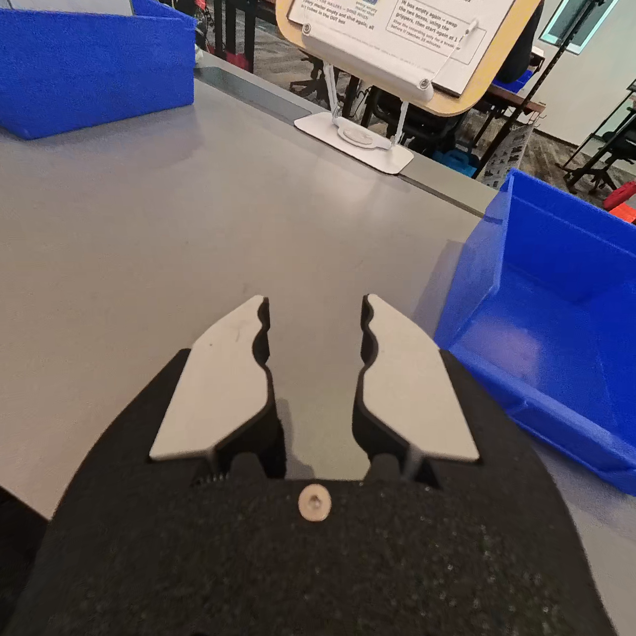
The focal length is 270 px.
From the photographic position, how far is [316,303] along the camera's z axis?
10.12 inches

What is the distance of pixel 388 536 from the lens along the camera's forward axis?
0.045 meters

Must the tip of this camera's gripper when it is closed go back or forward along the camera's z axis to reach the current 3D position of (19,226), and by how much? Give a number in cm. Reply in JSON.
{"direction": "forward", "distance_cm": 8.2}

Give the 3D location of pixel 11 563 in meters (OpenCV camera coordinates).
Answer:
(-0.172, 0.138, 0.150)

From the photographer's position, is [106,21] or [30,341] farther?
[106,21]

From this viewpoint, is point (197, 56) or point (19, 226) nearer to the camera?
point (19, 226)

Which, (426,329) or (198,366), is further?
(426,329)

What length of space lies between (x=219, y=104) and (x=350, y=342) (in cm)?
52.5

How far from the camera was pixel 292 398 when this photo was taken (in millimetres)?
196

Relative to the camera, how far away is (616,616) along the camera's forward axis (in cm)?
16.3

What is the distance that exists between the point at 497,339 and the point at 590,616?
293mm

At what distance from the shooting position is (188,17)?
38.6 cm

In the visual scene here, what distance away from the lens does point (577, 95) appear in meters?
4.151

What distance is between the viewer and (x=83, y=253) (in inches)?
8.86

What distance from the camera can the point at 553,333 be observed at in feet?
1.049

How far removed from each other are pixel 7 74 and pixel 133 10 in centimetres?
28.2

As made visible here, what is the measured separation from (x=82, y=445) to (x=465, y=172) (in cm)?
244.7

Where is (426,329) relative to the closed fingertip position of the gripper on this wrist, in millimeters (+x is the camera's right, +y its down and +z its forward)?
(112, 22, 130)

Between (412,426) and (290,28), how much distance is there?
0.583 meters

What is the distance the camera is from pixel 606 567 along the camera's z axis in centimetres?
17.9

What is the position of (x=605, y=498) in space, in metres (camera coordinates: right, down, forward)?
(0.224, 0.141, 0.208)

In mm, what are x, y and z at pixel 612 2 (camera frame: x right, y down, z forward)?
(3844, -4125, 3485)

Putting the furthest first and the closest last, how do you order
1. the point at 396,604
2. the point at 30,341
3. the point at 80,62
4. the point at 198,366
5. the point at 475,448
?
the point at 80,62, the point at 30,341, the point at 198,366, the point at 475,448, the point at 396,604

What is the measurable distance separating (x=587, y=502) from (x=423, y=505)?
0.263 meters

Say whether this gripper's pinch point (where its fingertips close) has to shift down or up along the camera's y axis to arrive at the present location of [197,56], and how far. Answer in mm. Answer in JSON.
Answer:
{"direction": "up", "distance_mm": 528}

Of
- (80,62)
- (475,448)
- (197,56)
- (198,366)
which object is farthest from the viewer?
(197,56)

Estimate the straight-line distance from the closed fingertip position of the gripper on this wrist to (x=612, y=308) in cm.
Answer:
41.5
